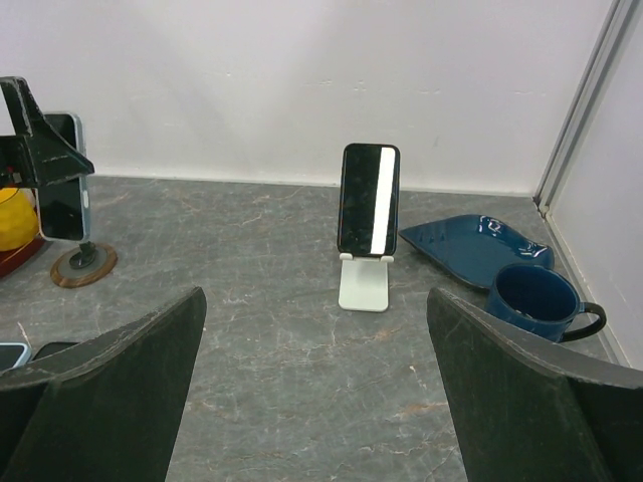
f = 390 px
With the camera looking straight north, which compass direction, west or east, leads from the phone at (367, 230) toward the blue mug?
east
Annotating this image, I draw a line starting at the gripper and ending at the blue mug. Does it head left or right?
right
